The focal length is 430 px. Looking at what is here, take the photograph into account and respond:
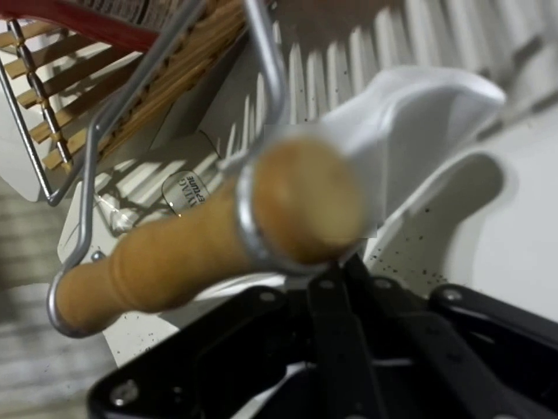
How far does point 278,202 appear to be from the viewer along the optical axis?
0.063 metres

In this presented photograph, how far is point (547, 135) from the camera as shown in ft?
0.508

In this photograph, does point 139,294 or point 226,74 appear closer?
point 139,294

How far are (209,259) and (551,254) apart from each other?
5.57 inches

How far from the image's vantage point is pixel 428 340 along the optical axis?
0.096 meters

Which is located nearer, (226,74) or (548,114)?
(548,114)

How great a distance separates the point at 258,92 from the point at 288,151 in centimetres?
19.0

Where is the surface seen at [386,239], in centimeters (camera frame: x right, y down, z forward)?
(5.1, 1.4, 20.7)

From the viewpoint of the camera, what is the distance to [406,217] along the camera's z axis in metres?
0.198

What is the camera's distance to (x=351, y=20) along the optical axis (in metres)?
0.197

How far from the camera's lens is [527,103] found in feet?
0.515

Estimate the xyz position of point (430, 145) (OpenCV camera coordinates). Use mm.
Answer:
(46, -19, 132)

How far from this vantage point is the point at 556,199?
0.157m

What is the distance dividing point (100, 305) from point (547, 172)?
6.10 inches

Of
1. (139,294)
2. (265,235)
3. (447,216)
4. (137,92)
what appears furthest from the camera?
(447,216)

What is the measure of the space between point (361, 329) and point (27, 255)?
580 millimetres

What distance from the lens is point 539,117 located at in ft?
0.511

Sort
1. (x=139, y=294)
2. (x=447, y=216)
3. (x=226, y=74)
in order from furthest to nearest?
(x=226, y=74)
(x=447, y=216)
(x=139, y=294)

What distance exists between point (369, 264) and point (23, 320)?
1.621 ft

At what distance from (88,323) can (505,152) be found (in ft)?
0.515

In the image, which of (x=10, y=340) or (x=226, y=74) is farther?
(x=10, y=340)

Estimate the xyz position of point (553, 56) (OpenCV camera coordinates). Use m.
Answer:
(0.092, -0.051, 0.149)

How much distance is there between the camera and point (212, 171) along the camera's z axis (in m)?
0.275
